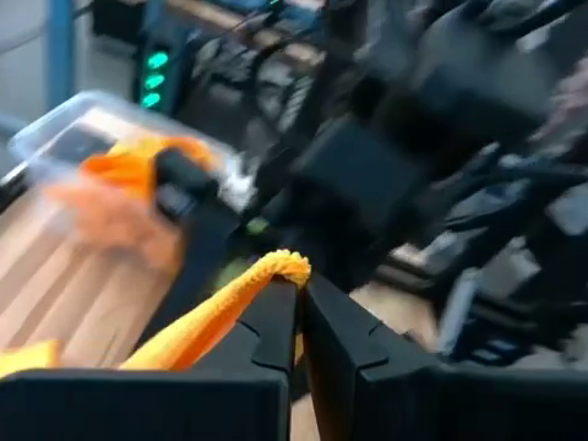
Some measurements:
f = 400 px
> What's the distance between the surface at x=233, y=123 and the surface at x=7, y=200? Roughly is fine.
Somewhere around 201 cm.
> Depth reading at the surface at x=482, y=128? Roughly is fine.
About 18 cm.
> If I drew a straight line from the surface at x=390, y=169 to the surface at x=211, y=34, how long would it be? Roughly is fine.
159 cm
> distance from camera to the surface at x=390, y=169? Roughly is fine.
16 cm.
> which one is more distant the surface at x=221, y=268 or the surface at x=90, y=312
That's the surface at x=90, y=312.
